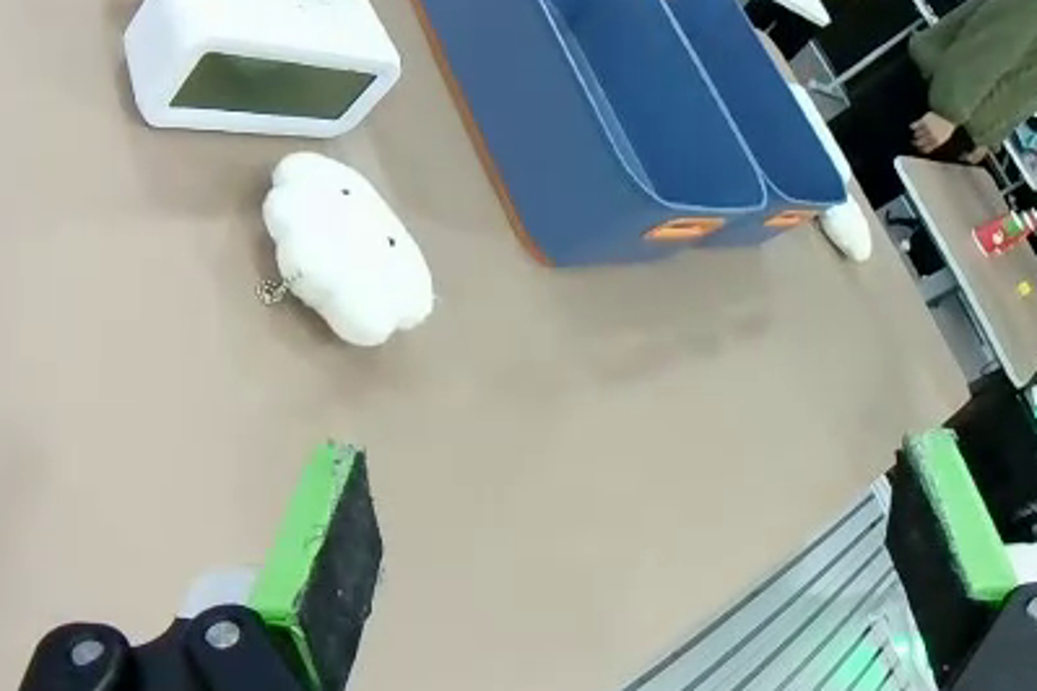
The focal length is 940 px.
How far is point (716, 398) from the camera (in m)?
0.676
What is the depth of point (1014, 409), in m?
1.966
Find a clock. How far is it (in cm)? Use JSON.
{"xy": [237, 50], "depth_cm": 39.5}
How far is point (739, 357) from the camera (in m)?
0.739
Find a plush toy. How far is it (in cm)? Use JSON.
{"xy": [346, 258], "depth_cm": 41.0}
